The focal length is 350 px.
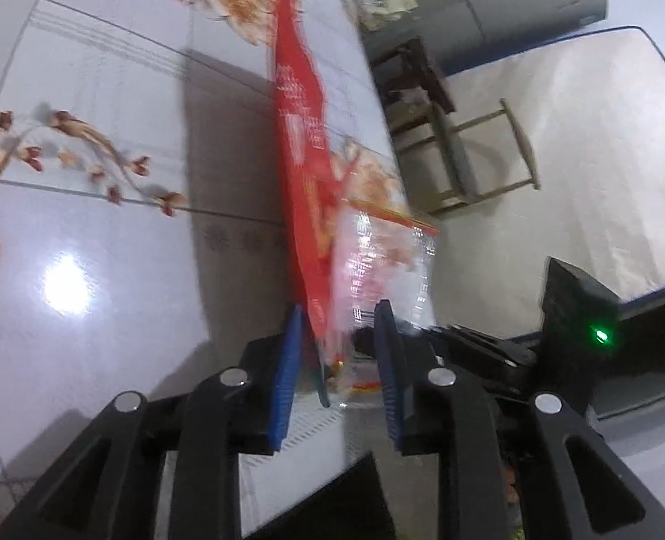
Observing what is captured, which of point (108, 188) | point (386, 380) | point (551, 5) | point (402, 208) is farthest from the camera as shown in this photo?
point (551, 5)

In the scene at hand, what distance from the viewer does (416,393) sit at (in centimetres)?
7.9

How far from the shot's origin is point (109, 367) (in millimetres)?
104

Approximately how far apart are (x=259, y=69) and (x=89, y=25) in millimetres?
132

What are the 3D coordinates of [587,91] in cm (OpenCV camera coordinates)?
(135.0, -89.4, 131.9)

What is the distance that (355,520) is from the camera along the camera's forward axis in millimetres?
188

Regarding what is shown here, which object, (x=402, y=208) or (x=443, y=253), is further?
(x=443, y=253)

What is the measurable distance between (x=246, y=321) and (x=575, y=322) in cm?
16.8

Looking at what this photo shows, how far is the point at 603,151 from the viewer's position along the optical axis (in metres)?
1.286

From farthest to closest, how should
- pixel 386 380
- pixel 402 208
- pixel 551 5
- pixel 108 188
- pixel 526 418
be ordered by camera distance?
1. pixel 551 5
2. pixel 402 208
3. pixel 108 188
4. pixel 386 380
5. pixel 526 418

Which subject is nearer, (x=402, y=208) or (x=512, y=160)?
(x=402, y=208)

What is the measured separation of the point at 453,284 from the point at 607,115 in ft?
4.018

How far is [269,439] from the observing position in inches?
2.77

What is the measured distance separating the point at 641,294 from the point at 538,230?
63.2 cm

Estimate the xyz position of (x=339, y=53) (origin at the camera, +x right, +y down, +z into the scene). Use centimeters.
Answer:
(0.7, -24.7, 35.0)

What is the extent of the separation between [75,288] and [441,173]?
5.748 ft

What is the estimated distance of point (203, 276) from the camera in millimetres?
150

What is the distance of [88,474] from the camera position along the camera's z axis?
0.052 metres

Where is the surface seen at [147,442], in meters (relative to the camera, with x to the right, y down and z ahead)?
(-0.042, 0.041, 0.066)

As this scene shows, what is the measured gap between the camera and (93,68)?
0.367 feet

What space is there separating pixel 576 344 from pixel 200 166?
0.213m

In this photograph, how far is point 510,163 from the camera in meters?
1.504

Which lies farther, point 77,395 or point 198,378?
point 198,378
